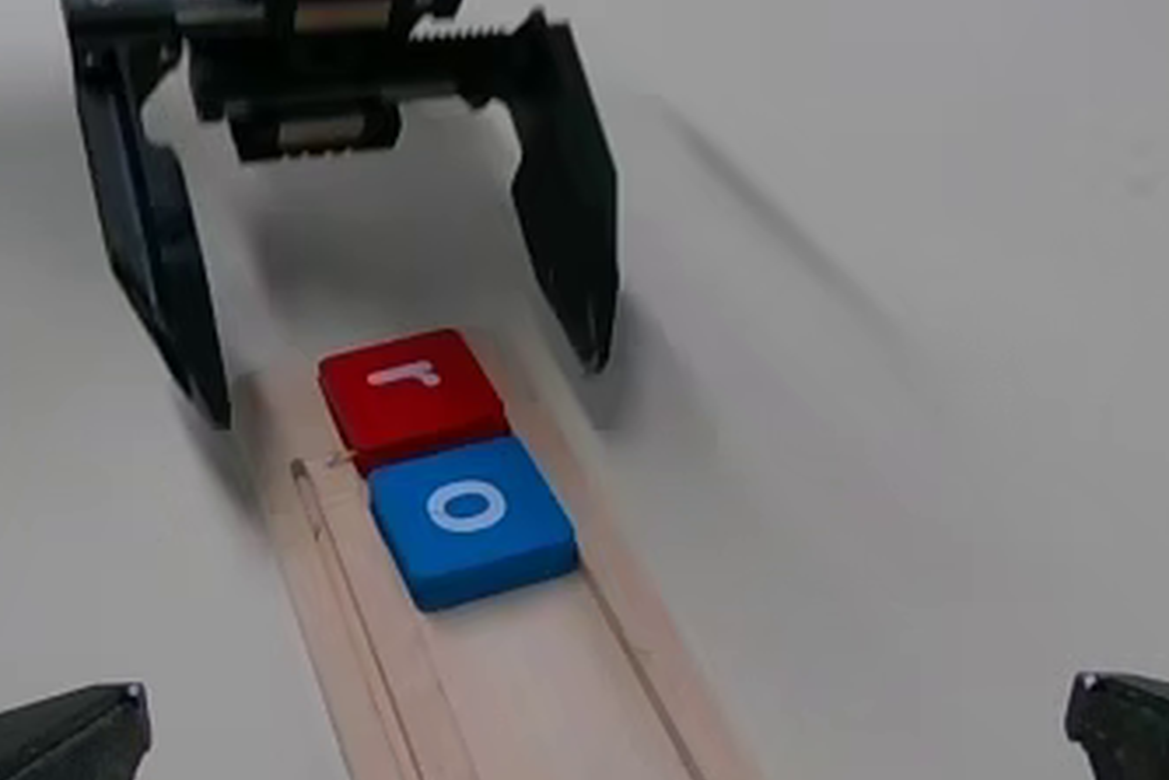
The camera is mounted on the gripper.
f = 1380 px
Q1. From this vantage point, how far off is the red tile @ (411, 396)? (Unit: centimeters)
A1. Around 27.2cm.

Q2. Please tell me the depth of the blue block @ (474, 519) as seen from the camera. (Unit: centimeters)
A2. Around 25.1cm.

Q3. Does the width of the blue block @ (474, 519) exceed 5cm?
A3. No.

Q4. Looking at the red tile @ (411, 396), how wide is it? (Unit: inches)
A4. Around 1.2in.

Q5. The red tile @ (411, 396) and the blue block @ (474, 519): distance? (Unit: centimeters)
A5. Around 3.5cm.

